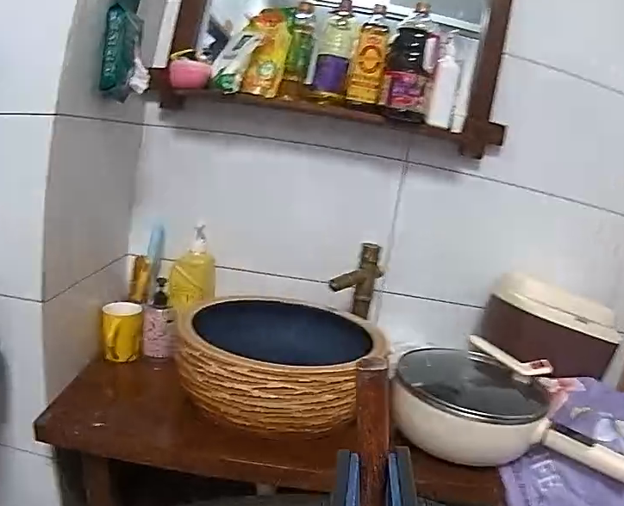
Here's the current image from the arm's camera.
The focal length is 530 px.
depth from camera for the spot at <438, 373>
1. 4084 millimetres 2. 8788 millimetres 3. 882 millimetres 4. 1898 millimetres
3
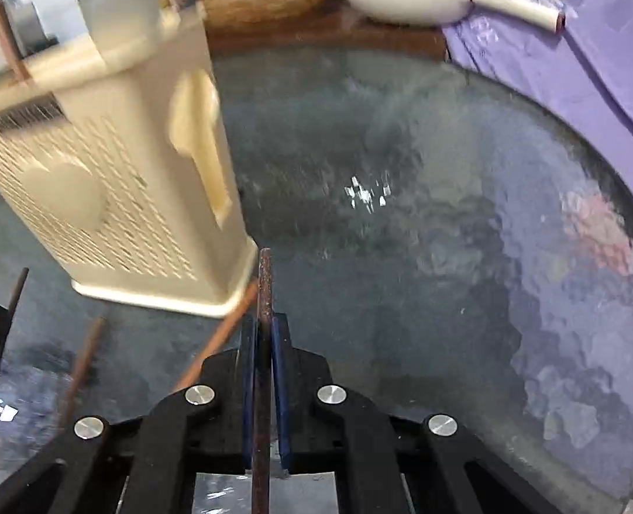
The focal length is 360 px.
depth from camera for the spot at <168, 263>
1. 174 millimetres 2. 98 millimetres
1
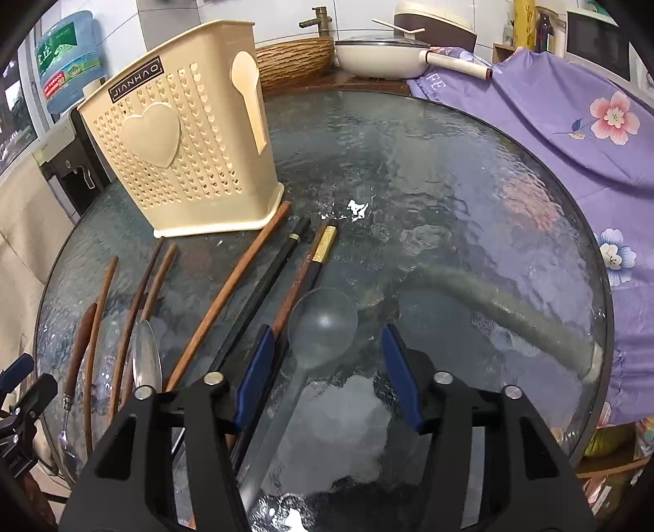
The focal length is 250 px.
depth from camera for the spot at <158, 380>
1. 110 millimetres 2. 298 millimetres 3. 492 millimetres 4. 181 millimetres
1
